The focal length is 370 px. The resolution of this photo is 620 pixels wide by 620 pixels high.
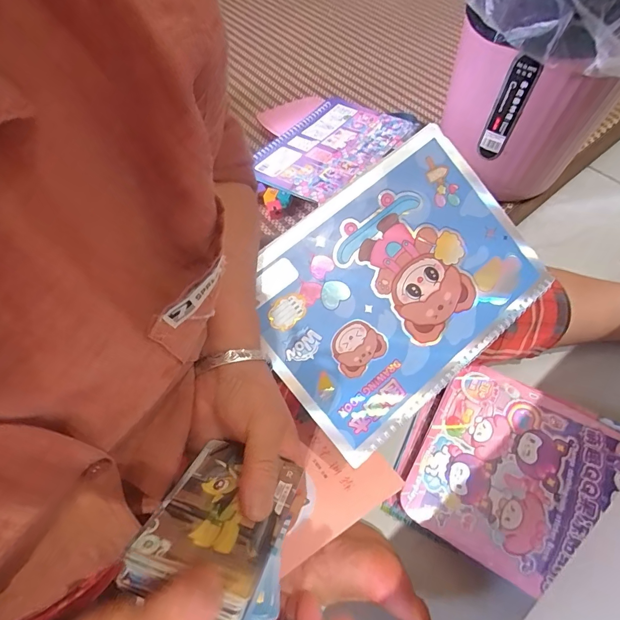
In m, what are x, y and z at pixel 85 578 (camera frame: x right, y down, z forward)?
(-0.126, 0.151, 0.205)

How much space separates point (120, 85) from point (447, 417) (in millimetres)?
400

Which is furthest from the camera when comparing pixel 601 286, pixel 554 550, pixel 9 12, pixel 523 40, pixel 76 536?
pixel 601 286

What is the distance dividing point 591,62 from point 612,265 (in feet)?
0.976

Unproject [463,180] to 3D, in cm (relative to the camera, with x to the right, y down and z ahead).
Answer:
(15.9, -13.4, 37.9)

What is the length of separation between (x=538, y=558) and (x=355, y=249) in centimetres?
32.8

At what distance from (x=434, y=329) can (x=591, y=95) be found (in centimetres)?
33.6

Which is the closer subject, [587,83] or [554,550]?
[554,550]

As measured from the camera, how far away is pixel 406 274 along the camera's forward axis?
362mm

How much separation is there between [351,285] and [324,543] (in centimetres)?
23.2

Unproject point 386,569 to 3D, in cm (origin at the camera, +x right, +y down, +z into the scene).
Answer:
(6.3, 21.3, 30.1)

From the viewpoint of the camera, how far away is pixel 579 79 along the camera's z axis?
1.308ft

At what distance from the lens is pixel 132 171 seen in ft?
0.476

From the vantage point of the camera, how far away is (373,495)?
35.4 cm

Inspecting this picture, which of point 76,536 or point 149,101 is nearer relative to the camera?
point 149,101

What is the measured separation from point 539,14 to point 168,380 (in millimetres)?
482

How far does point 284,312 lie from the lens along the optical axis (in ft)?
1.124

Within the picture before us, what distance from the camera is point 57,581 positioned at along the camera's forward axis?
20.0 cm

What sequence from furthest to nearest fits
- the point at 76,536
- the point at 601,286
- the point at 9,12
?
the point at 601,286
the point at 76,536
the point at 9,12

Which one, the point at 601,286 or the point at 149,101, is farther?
the point at 601,286

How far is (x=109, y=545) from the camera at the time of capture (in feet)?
0.679

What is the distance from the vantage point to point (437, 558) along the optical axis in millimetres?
365

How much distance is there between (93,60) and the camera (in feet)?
0.396
